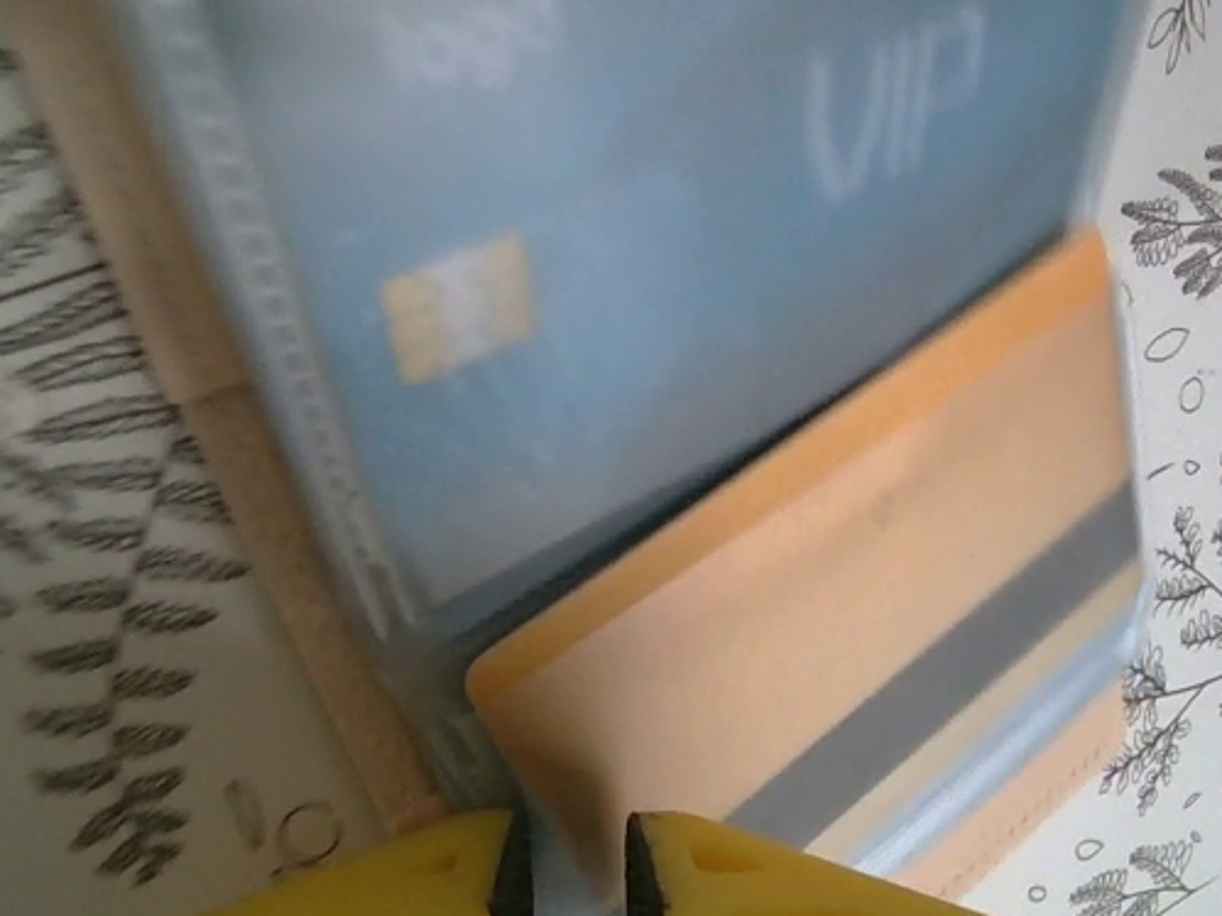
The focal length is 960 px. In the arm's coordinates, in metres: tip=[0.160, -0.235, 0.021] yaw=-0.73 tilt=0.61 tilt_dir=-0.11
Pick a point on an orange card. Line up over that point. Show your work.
Orange card: at (799, 625)
Where the gripper would land: (564, 840)
Gap right in the picture ~ 0.027 m
Gap up in the picture ~ 0.019 m
Picture right, in the arm's axes = (cos(yaw), sin(yaw)) = (cos(-0.73), sin(-0.73)) = (0.745, -0.667)
Picture up, in the arm's axes = (-sin(yaw), cos(yaw)) = (0.667, 0.745)
Move = gap right * picture right + gap up * picture up = 0.027 * (0.745, -0.667) + 0.019 * (0.667, 0.745) = (0.033, -0.004) m
New position = tip + move = (0.160, -0.235) + (0.033, -0.004) = (0.193, -0.239) m
Distance to move = sqrt(0.033**2 + (-0.004)**2) = 0.033 m
Lined up before the move (within 0.02 m)? 0.033 >= 0.02, so no
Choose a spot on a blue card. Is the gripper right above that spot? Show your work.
Blue card: at (652, 209)
Where the gripper would land: (564, 840)
Gap right in the picture ~ 0.011 m
Gap up in the picture ~ 0.062 m
Picture right, in the arm's axes = (cos(yaw), sin(yaw)) = (cos(-0.73), sin(-0.73)) = (0.745, -0.667)
Picture up, in the arm's axes = (-sin(yaw), cos(yaw)) = (0.667, 0.745)
Move = gap right * picture right + gap up * picture up = 0.011 * (0.745, -0.667) + 0.062 * (0.667, 0.745) = (0.050, 0.039) m
New position = tip + move = (0.160, -0.235) + (0.050, 0.039) = (0.210, -0.196) m
Distance to move = sqrt(0.050**2 + 0.039**2) = 0.063 m
Lined up (within 0.02 m)? 0.063 >= 0.02, so no
